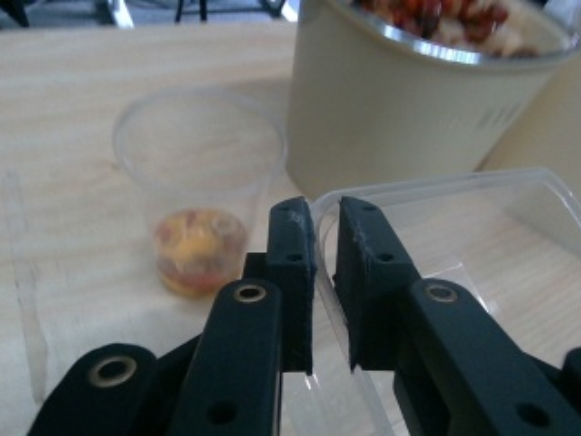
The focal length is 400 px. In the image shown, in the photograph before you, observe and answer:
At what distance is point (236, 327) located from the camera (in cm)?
6.4

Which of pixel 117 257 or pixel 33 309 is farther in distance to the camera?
pixel 117 257

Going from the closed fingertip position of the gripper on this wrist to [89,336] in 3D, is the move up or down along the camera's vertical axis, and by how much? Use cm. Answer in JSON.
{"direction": "down", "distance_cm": 5.1}

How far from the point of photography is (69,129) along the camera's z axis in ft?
0.931

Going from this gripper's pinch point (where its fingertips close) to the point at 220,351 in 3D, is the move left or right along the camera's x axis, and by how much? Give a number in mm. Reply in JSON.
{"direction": "left", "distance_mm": 18}

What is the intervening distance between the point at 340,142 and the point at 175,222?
0.113 metres

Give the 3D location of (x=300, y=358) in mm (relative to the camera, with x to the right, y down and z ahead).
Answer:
(2, 30, 83)

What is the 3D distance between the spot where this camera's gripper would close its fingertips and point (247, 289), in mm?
43

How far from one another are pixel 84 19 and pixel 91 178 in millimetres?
1669

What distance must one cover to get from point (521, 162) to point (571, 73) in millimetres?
68

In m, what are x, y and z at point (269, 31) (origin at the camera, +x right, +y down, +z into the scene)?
(-0.023, -0.209, 0.442)

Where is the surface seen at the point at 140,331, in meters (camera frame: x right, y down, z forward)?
(-0.076, 0.058, 0.199)

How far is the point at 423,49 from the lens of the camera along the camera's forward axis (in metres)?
0.171

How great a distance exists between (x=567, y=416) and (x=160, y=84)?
14.01 inches

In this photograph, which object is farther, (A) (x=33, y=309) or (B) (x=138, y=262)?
(B) (x=138, y=262)

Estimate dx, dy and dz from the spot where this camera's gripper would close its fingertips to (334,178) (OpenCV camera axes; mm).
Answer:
(21, -33, 141)

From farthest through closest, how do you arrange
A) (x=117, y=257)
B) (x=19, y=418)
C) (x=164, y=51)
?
1. (x=164, y=51)
2. (x=117, y=257)
3. (x=19, y=418)

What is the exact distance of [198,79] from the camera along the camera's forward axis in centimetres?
35.6

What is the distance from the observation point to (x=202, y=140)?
20.6 centimetres

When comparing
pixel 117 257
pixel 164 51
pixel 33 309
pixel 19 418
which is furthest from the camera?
pixel 164 51

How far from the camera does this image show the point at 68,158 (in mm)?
265

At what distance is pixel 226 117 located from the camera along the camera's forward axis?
0.636 feet

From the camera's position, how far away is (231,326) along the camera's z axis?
6.4 centimetres

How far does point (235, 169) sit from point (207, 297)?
7.2cm

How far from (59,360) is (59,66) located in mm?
261

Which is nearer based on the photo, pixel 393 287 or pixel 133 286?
pixel 393 287

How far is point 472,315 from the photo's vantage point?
0.066 meters
